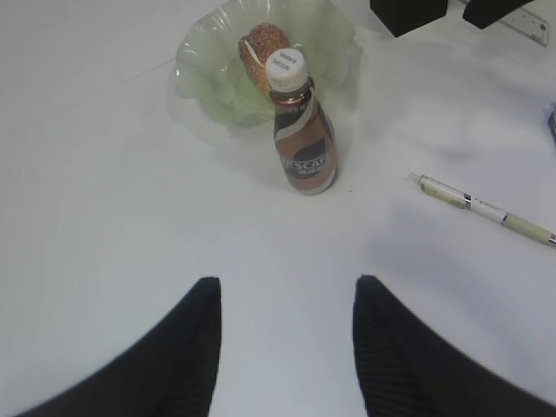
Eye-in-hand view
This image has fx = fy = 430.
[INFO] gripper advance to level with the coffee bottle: 26 centimetres
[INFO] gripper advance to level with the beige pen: 30 centimetres
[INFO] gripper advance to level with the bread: 42 centimetres
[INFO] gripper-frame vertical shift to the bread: 6 centimetres up
